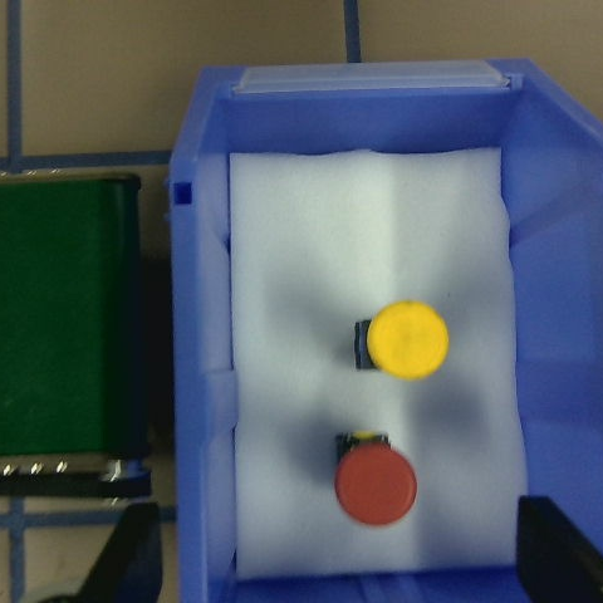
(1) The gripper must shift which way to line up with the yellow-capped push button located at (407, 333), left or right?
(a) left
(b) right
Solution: (b)
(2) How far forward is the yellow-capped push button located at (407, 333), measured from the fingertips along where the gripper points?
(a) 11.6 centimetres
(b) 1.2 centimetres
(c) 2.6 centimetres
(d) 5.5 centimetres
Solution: (a)
